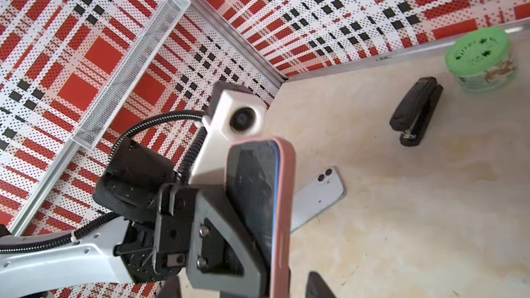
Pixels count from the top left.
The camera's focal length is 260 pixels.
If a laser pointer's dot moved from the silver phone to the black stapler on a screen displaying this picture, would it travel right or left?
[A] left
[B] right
[B]
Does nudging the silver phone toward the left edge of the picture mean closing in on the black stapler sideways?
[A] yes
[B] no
[B]
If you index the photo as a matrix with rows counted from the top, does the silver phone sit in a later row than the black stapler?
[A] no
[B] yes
[B]
